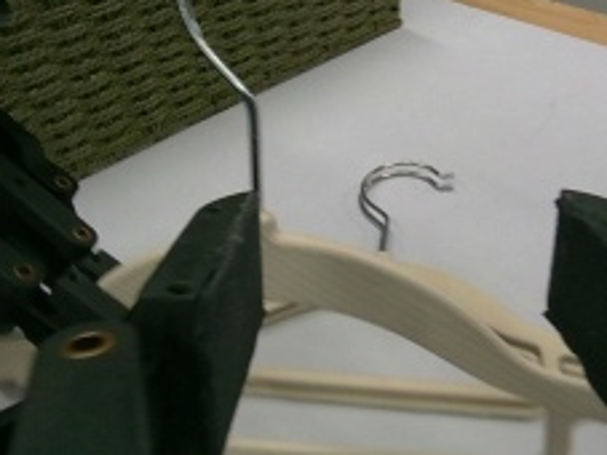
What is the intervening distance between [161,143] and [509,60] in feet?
0.862

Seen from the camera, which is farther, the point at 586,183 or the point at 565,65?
the point at 565,65

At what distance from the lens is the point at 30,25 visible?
32.7 centimetres

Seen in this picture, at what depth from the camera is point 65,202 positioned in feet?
0.619

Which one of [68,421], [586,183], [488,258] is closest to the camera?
[68,421]

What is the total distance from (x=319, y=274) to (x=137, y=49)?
254 mm

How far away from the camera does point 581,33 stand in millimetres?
475

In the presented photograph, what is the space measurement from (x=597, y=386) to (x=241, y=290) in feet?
0.196

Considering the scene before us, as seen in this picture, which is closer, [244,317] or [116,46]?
[244,317]

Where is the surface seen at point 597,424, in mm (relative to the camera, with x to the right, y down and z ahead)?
(111, 74, 212)

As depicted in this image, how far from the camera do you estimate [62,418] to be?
60 mm

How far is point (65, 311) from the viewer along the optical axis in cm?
15.9

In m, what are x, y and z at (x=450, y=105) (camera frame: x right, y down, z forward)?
(0.101, -0.084, 0.389)

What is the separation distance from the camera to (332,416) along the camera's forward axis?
0.772ft

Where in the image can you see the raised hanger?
(367, 271)

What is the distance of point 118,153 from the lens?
393mm

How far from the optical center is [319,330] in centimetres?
26.8

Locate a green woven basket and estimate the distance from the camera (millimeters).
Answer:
(118, 54), 363 millimeters

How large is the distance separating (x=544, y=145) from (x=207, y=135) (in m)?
0.223
